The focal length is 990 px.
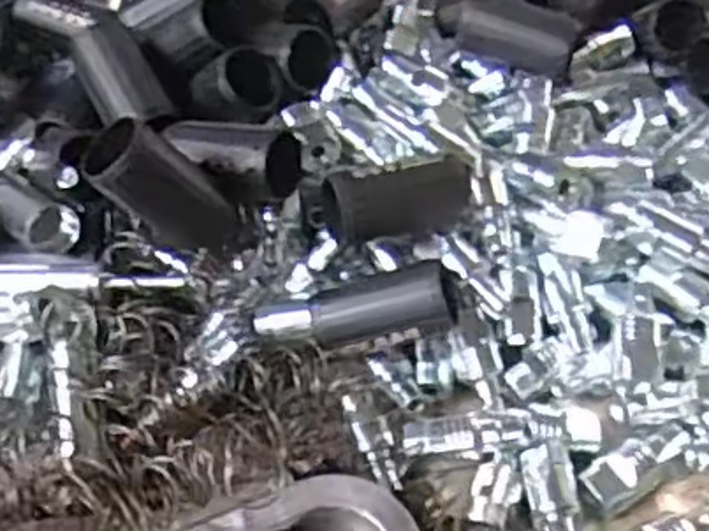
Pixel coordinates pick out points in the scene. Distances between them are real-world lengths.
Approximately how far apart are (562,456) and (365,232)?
0.460ft

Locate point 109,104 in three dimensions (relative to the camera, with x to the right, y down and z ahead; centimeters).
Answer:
(-11.7, -7.7, 47.3)

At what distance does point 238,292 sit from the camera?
0.459m

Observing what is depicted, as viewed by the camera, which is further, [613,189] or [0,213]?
[613,189]

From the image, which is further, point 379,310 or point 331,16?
point 331,16

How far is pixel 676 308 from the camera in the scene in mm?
469

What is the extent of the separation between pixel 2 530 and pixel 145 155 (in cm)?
16.0

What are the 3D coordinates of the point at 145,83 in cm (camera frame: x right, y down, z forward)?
(-10.0, -8.7, 47.3)

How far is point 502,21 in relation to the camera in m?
0.531

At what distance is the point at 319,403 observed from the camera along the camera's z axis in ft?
1.457

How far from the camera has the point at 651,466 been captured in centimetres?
42.3

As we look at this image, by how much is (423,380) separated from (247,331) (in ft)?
0.281

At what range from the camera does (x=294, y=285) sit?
0.465 meters

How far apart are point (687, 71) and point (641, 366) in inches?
8.57

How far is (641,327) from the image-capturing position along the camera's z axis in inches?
17.72

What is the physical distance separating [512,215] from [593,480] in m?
0.127

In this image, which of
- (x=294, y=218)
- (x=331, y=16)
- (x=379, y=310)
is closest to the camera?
(x=379, y=310)

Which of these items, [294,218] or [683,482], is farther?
[294,218]

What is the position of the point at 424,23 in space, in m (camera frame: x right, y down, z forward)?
(0.041, -0.140, 0.575)

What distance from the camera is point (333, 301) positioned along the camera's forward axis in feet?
1.435

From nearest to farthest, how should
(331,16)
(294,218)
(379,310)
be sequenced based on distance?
(379,310) → (294,218) → (331,16)

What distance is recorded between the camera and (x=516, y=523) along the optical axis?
42.4 cm

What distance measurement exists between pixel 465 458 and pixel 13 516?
189 mm
